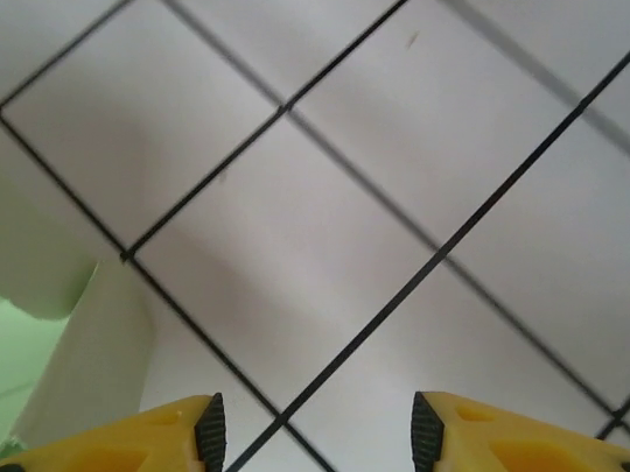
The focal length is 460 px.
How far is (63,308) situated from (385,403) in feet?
0.429

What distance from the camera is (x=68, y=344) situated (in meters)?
0.135

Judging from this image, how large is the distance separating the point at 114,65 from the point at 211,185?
0.080 meters

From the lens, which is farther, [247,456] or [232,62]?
[232,62]

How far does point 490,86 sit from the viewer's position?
224 mm

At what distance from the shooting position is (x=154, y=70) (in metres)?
0.225

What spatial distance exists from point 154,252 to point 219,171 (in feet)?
0.155

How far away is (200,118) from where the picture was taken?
22.0cm

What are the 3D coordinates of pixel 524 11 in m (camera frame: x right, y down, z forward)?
(0.104, -0.112, 0.232)

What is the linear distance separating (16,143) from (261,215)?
0.405 ft

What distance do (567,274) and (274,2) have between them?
0.625ft

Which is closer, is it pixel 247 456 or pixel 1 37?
pixel 247 456

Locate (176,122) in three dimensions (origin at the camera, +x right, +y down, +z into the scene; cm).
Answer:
(-6.6, -5.4, 21.9)

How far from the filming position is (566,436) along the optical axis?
0.227ft

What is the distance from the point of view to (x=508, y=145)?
8.56 inches

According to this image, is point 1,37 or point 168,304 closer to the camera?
point 168,304

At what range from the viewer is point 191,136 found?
0.218m

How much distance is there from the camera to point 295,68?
22.5 cm

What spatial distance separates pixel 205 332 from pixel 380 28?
0.552 ft

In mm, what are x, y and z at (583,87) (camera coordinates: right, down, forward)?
(129, -71, 224)

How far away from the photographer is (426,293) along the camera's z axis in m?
0.203
